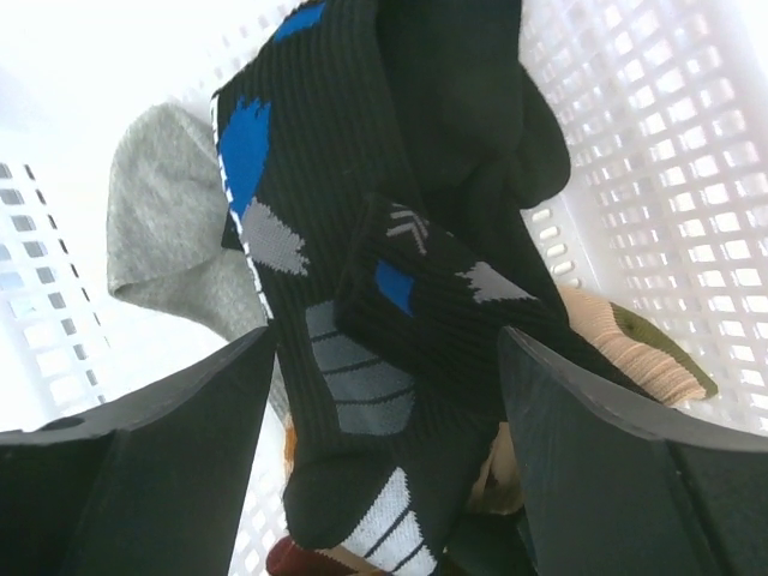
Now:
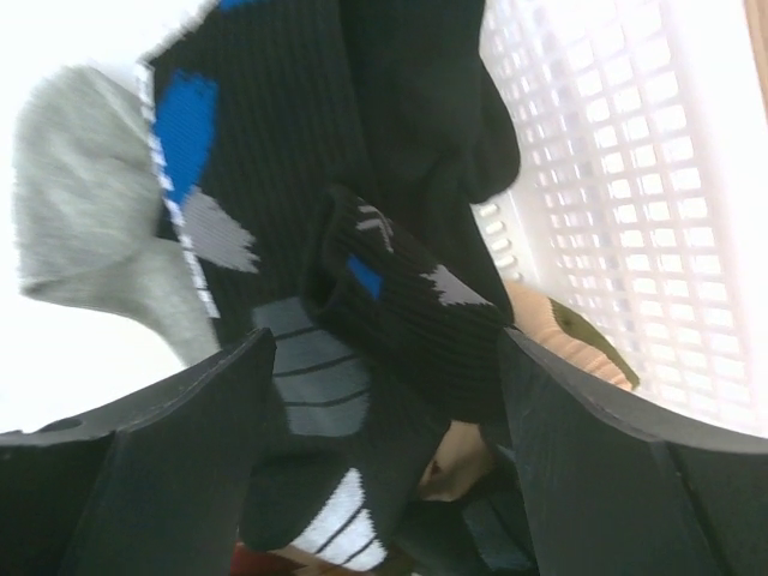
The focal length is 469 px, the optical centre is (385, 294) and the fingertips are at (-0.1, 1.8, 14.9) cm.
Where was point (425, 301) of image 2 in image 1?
[459, 300]
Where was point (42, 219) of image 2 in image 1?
[129, 231]
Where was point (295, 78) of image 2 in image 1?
[338, 94]
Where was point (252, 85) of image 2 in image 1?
[301, 103]
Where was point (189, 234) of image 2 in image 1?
[247, 240]
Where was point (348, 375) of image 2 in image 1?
[392, 372]
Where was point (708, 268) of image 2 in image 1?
out of view
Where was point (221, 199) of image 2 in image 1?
[276, 208]
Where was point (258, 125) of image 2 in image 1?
[307, 138]
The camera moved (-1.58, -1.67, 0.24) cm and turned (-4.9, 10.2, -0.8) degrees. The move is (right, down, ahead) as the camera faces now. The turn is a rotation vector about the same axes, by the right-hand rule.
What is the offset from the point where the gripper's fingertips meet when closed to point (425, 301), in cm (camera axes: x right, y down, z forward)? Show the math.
Match in image 1: (459, 300)
Lens distortion: small
Corrected for the turn = (459, 300) rotated by (4.9, -10.2, 0.8) degrees = (375, 260)
Parallax in x = 375 - 425 = -50 px
Pixels from centre = 375 - 385 = -10 px
Depth = (focal length * move right - pixels from centre * move ahead) / parallax = (469 * (-1.58) - (-10) * 0.24) / (-50) = (-741.02 - (-2.4)) / (-50) = -738.62 / (-50) = 14.8 cm
Right of the camera = (x - centre x) * depth / focal length = (425 - 385) * 14.8 / 469 = 1.3 cm
Down from the camera = (y - centre y) * depth / focal length = (301 - 294) * 14.8 / 469 = 0.2 cm
Offset = (right, down, depth) - fingertips = (1.3, 0.2, 14.8) - (-0.1, 1.8, 14.9) = (1.4, -1.6, -0.1) cm
Would closing now pinch that exact spot? maybe
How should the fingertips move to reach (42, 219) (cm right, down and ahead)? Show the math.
Match in image 1: (129, 231)
Lens distortion: small
Corrected for the turn = (129, 231) rotated by (4.9, -10.2, 0.8) degrees = (3, 174)
Parallax in y = 174 - 219 = -45 px
Pixels from centre = 174 - 294 = -120 px
Depth = (focal length * move down - pixels from centre * move ahead) / parallax = (469 * (-1.67) - (-120) * 0.24) / (-45) = (-783.23 - (-28.8)) / (-45) = -754.43 / (-45) = 16.8 cm
Right of the camera = (x - centre x) * depth / focal length = (42 - 385) * 16.8 / 469 = -12.3 cm
Down from the camera = (y - centre y) * depth / focal length = (219 - 294) * 16.8 / 469 = -2.7 cm
Offset = (right, down, depth) - fingertips = (-12.3, -2.7, 16.8) - (-0.1, 1.8, 14.9) = (-12.2, -4.5, 1.9) cm
Would closing now pinch that exact spot? no
